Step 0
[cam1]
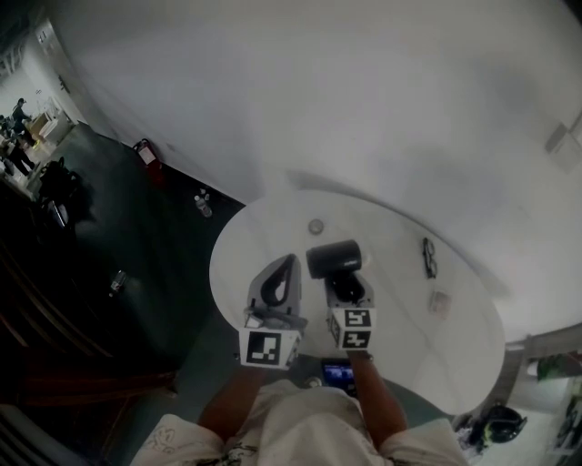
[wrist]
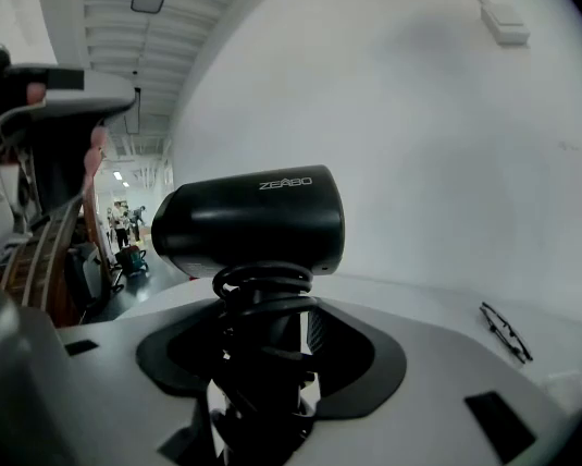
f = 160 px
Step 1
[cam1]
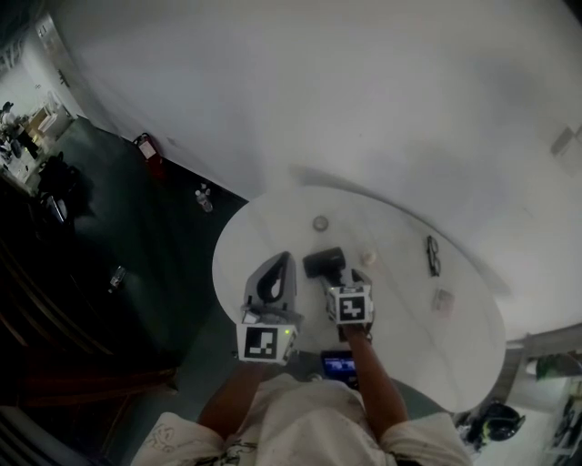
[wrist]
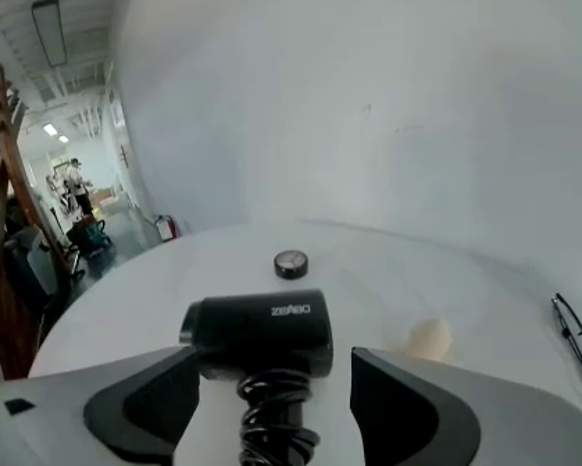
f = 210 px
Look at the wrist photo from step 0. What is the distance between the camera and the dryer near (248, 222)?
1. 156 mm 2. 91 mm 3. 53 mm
2. 91 mm
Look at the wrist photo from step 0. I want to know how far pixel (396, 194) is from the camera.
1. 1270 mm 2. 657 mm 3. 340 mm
3. 340 mm
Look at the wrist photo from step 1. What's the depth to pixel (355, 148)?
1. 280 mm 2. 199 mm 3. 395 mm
3. 395 mm
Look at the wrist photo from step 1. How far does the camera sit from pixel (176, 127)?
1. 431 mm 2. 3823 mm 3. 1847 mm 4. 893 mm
4. 893 mm
